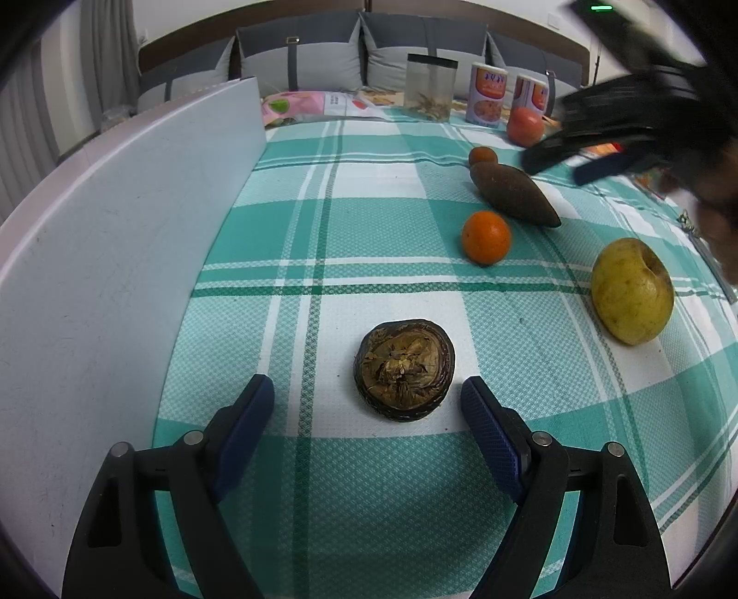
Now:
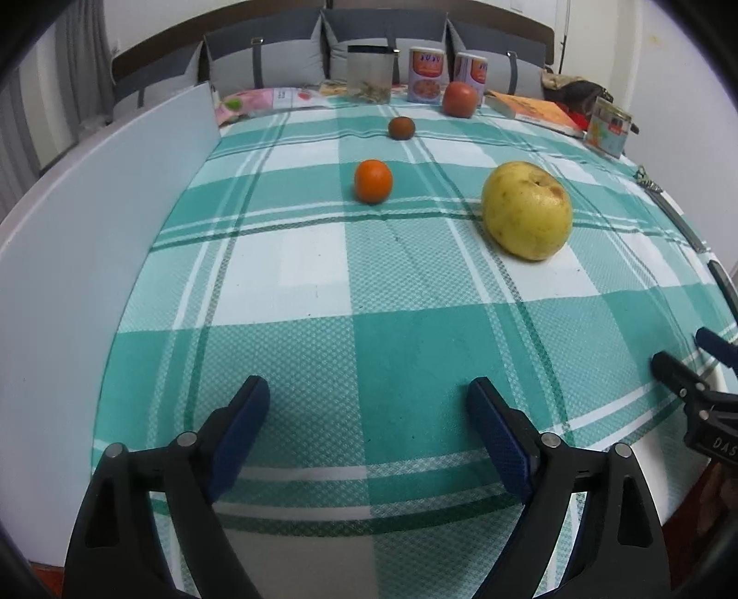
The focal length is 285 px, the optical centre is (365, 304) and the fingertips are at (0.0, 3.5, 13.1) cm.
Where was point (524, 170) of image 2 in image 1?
[643, 255]
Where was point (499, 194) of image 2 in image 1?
[622, 281]
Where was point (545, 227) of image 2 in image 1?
[657, 320]
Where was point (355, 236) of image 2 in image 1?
[478, 314]
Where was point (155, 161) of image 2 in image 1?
[197, 171]
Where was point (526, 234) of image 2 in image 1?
[639, 326]
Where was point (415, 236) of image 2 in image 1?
[537, 317]
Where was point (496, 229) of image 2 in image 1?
[612, 315]
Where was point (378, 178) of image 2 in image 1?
[497, 238]
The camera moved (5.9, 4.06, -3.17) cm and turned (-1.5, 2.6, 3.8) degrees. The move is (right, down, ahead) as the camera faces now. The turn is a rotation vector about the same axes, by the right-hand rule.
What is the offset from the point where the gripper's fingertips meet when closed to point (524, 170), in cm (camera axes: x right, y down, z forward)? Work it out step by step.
Same point in image 1: (643, 255)
Lens distortion: too large to triangulate
Depth by eye ≈ 14.5 cm
Right of the camera ≈ 10.1 cm
Down from the camera ≈ -8.5 cm
Offset = (right, down, depth) - fingertips = (10.1, -8.5, 14.5) - (0.0, 3.5, 13.1) = (10.1, -12.0, 1.4) cm
Is that point where the fingertips would close? no
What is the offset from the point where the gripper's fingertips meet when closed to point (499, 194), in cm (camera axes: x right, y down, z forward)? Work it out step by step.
Same point in image 1: (622, 281)
Lens distortion: too large to triangulate
Depth by eye ≈ 15.0 cm
Right of the camera ≈ 8.1 cm
Down from the camera ≈ -6.7 cm
Offset = (right, down, depth) - fingertips = (8.1, -6.7, 15.0) - (0.0, 3.5, 13.1) = (8.1, -10.2, 1.9) cm
Is that point where the fingertips would close? no
